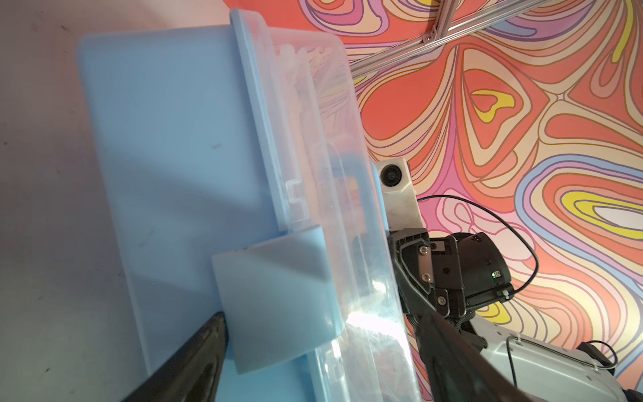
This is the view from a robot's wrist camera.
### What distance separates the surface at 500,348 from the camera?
about 276 millimetres

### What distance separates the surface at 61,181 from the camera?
about 136 millimetres

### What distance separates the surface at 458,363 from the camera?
about 69 millimetres

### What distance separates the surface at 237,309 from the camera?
about 90 millimetres

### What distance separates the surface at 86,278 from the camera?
about 135 millimetres

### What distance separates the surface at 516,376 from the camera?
about 275 millimetres

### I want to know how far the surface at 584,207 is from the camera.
about 564 millimetres

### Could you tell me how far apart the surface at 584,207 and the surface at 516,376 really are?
about 541 millimetres

